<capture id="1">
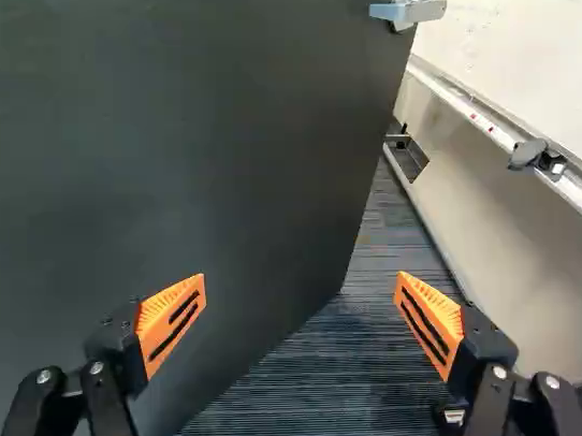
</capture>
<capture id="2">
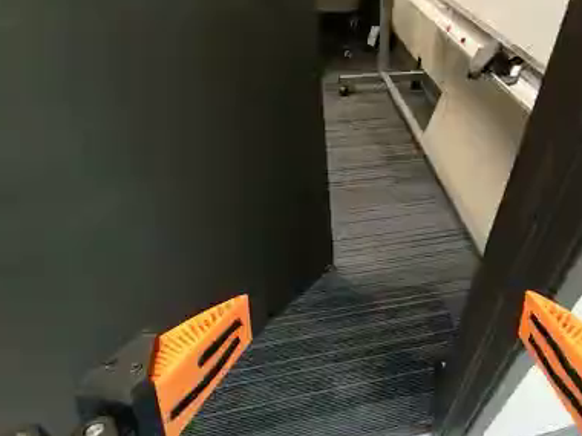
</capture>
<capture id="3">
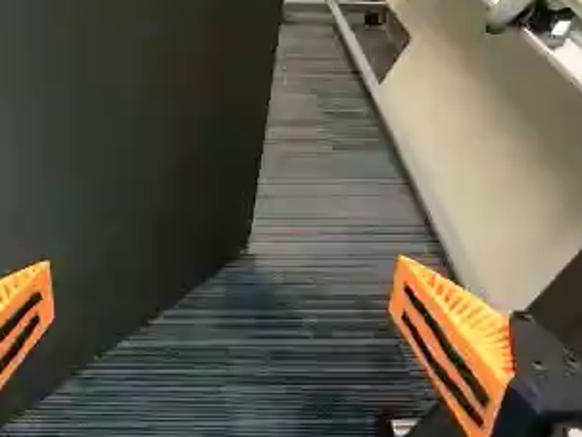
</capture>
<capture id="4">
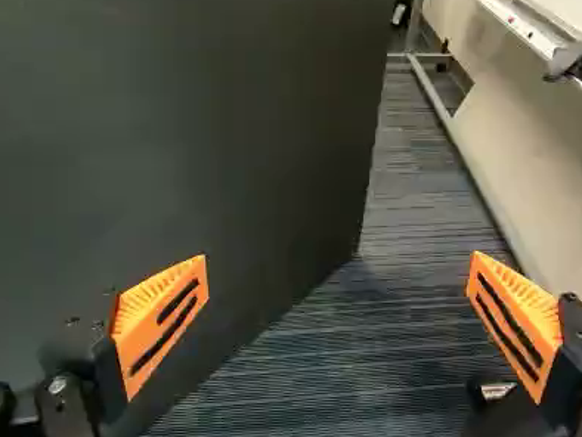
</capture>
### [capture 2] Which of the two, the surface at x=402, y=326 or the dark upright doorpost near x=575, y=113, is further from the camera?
The surface at x=402, y=326.

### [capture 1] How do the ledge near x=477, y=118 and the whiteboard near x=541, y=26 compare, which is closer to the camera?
The whiteboard.

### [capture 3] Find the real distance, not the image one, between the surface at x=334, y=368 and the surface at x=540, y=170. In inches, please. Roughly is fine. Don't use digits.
Twenty-four inches.

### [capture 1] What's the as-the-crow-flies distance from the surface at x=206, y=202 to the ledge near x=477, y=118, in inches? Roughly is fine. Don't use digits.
Thirty-eight inches.

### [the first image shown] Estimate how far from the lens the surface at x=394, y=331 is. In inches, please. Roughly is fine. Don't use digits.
Forty inches.

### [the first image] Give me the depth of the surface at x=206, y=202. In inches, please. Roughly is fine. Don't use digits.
Fifteen inches.

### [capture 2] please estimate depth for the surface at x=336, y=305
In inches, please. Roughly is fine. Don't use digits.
Forty-six inches.

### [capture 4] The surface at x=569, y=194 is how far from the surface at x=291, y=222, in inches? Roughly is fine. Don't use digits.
Thirty-two inches.

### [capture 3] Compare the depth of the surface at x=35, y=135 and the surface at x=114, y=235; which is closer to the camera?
The surface at x=35, y=135.

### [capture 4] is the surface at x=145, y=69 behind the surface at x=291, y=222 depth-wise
No.

